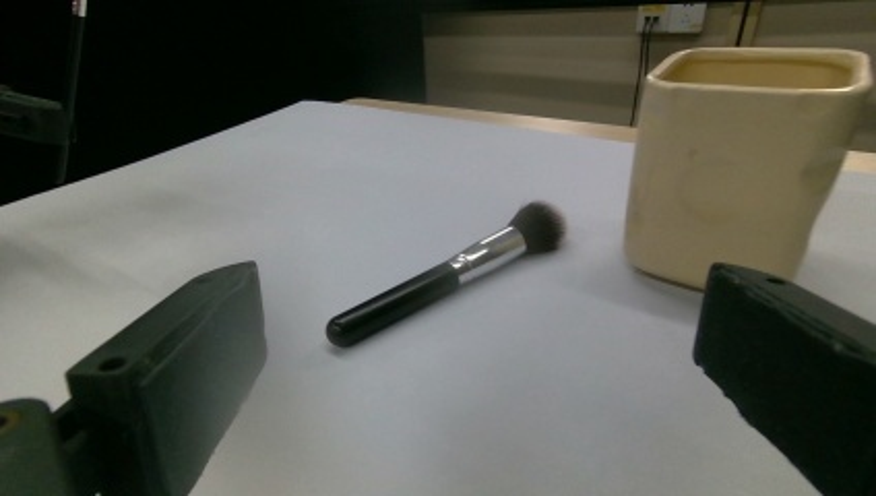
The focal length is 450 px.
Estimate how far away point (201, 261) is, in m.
0.33
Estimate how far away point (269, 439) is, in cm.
19.3
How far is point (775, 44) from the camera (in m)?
1.18
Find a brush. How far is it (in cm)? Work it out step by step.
Pixel: (445, 273)
Edge pixels: (327, 328), (561, 217)
Apparent size = √((561 - 327)² + (328 - 217)²) = 259 px
Physical size ≈ 15.5 cm
Depth = focal length · physical size / apparent size = 450 · 15.5 / 259 = 26.9 cm
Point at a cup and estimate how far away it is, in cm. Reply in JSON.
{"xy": [738, 164], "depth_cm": 19.4}
